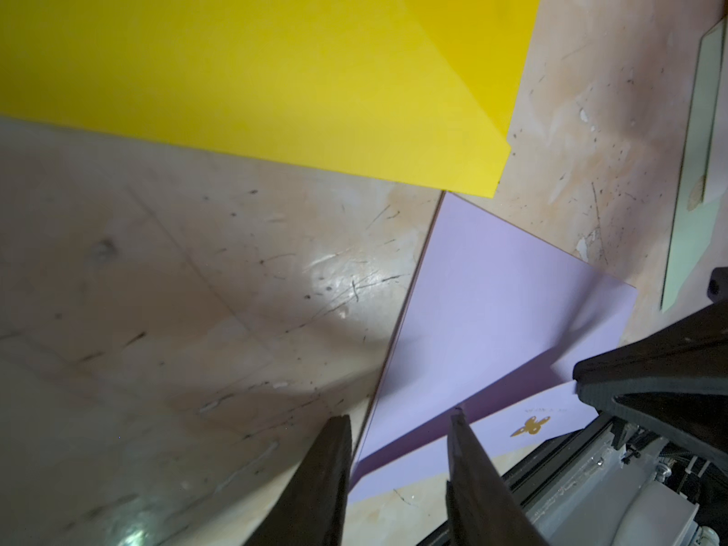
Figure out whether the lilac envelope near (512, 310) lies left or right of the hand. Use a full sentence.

Relative to my fingers, the lilac envelope near (512, 310) is on my right.

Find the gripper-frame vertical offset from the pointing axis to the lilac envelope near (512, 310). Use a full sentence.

In the gripper's frame, the lilac envelope near (512, 310)'s up/down displacement from the approach line is 0.007 m up.

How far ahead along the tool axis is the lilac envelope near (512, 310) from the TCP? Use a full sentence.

Along the gripper's pointing direction, the lilac envelope near (512, 310) lies ahead of the fingertips by 0.053 m.

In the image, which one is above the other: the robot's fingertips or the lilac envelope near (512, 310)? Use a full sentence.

The lilac envelope near (512, 310) appears above the robot's fingertips in the image.

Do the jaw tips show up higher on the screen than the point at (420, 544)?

Yes.

